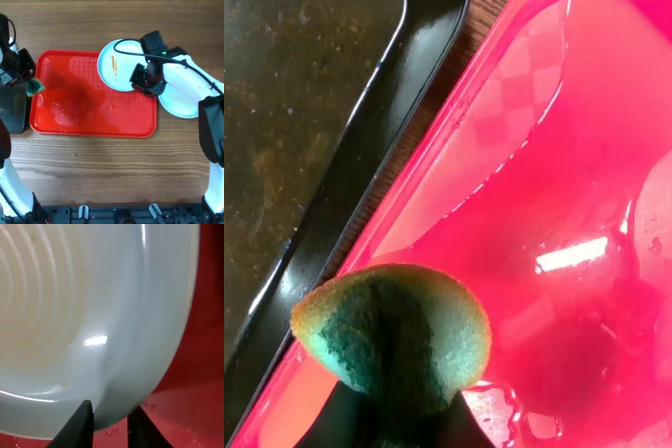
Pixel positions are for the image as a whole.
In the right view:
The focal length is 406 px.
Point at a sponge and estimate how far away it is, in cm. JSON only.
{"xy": [392, 330], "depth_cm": 7.4}
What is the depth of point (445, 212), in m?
0.171
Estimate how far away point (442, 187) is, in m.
0.166
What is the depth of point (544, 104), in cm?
16.0
